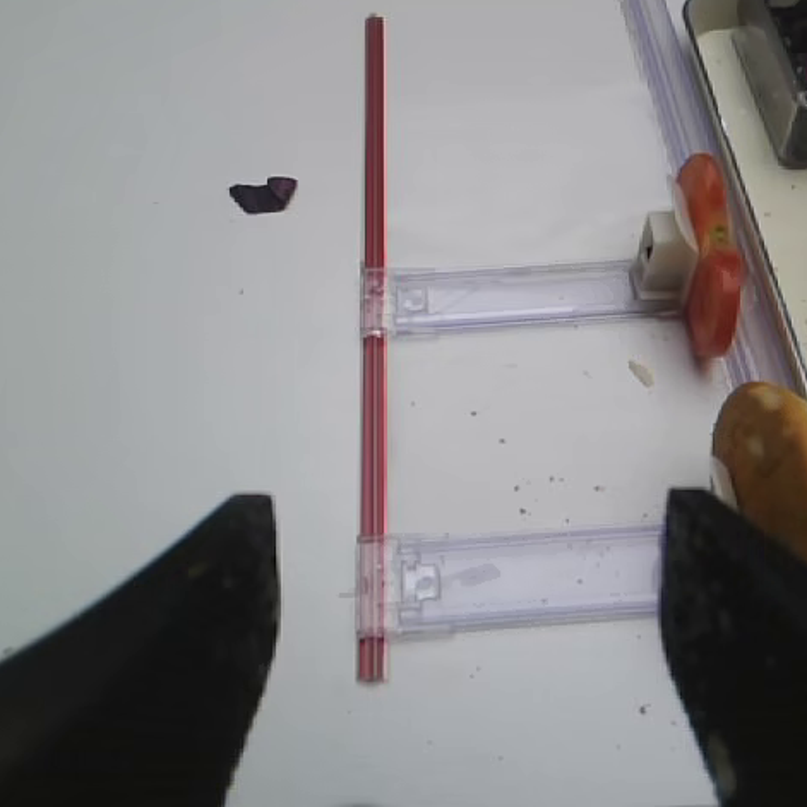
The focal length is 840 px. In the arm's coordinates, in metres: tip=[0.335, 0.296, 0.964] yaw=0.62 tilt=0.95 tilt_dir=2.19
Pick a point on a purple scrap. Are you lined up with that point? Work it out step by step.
Purple scrap: pixel (266, 194)
Where the gripper would land if lowered vertically: (464, 756)
Gap right in the image: about -0.096 m
Gap up in the image: about 0.249 m
Image right, in the arm's axes = (cos(yaw), sin(yaw)) = (cos(0.62), sin(0.62)) = (0.814, 0.581)
Image up, in the arm's axes = (-sin(yaw), cos(yaw)) = (-0.581, 0.814)
Move = gap right * image right + gap up * image up = -0.096 * (0.814, 0.581) + 0.249 * (-0.581, 0.814) = (-0.223, 0.147) m
Goal = tip + move = (0.335, 0.296) + (-0.223, 0.147) = (0.112, 0.443) m
Length of the move = sqrt((-0.223)^2 + 0.147^2) = 0.267 m
Lined up (within 0.02 m)? 0.267 >= 0.02, so no
